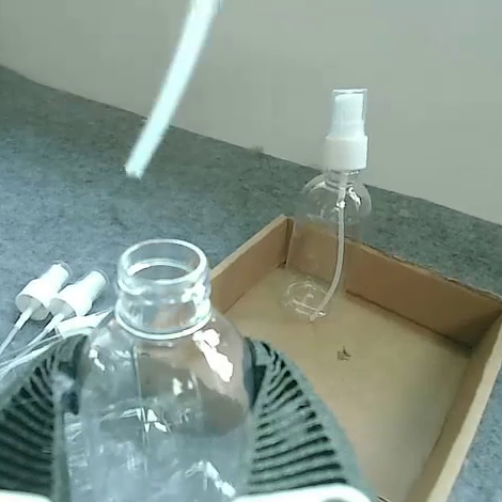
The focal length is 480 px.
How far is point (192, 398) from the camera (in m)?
0.105
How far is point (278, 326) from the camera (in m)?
0.313
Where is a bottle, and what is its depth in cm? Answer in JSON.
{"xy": [333, 207], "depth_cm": 27.4}
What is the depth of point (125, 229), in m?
0.398
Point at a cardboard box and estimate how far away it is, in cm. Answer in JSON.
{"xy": [402, 360], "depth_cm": 29.3}
